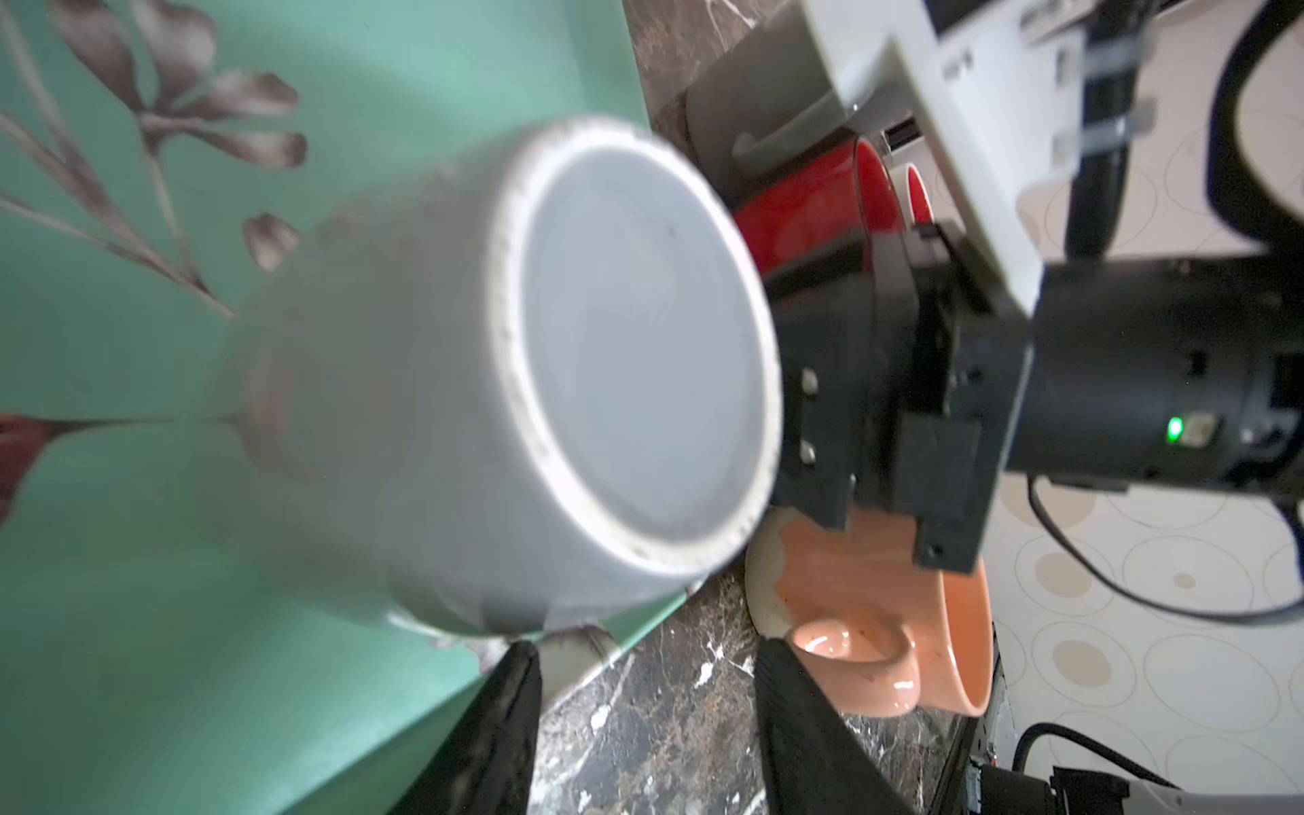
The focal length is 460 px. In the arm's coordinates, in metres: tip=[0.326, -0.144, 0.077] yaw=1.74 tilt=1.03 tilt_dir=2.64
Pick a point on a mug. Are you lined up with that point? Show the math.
Mug: at (885, 626)
Going straight down, the gripper lands at: (488, 632)
Offset right in the image ≈ 0.132 m
Offset up in the image ≈ -0.006 m
Image right, in the arm's axes = (cos(yaw), sin(yaw)) = (cos(1.74), sin(1.74)) = (-0.168, 0.986)
Image up, in the arm's axes = (-sin(yaw), cos(yaw)) = (-0.986, -0.168)
Move = offset right × image right + offset up × image up = 0.132 × (-0.168, 0.986) + (-0.006) × (-0.986, -0.168) = (-0.016, 0.131) m
New position = tip + move = (0.326, -0.144) + (-0.016, 0.131) = (0.310, -0.013) m
Length of the move = √((-0.016)² + 0.131²) = 0.132 m
Lined up (within 0.02 m)? 0.132 ≥ 0.02, so no
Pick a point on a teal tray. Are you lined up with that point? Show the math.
Teal tray: at (192, 694)
Going straight down, the gripper lands at: (488, 632)
Offset right in the image ≈ -0.064 m
Offset up in the image ≈ -0.002 m
Image right, in the arm's axes = (cos(yaw), sin(yaw)) = (cos(1.74), sin(1.74)) = (-0.168, 0.986)
Image up, in the arm's axes = (-sin(yaw), cos(yaw)) = (-0.986, -0.168)
Move = offset right × image right + offset up × image up = -0.064 × (-0.168, 0.986) + (-0.002) × (-0.986, -0.168) = (0.013, -0.063) m
New position = tip + move = (0.326, -0.144) + (0.013, -0.063) = (0.339, -0.207) m
Length of the move = √(0.013² + (-0.063)²) = 0.064 m
Lined up (within 0.02 m)? 0.064 ≥ 0.02, so no
